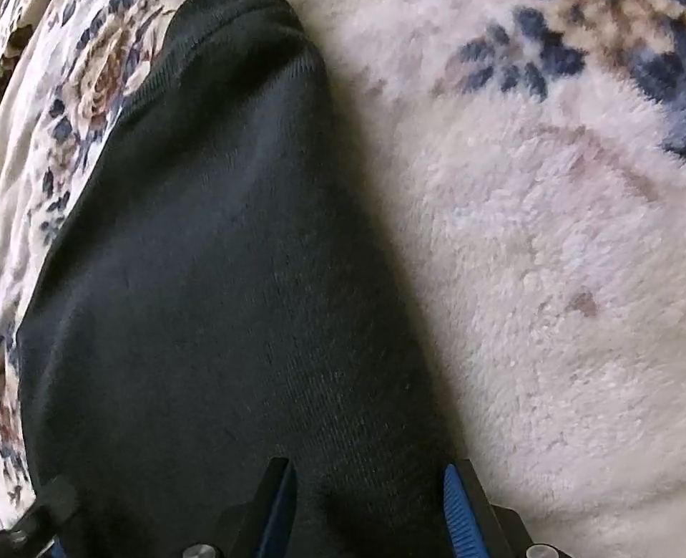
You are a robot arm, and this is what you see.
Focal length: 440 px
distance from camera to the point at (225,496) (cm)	15
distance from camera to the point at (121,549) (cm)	16
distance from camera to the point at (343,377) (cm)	14
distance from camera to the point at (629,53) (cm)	12
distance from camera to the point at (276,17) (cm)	17
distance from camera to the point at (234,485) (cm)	15
